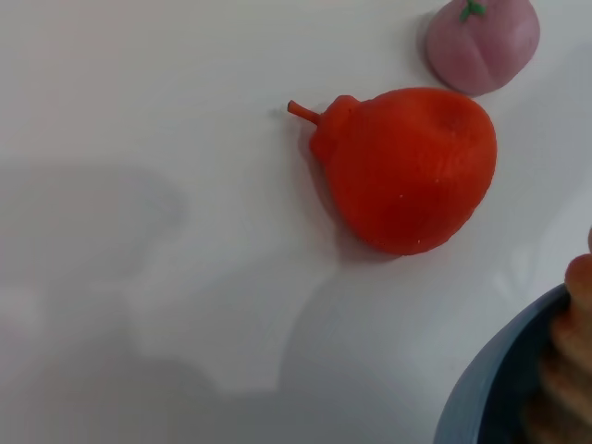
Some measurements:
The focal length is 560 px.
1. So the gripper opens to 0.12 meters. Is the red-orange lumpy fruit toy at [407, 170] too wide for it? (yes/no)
no
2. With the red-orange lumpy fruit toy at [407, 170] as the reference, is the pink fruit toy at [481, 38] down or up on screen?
up
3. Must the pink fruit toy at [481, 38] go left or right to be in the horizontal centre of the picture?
left
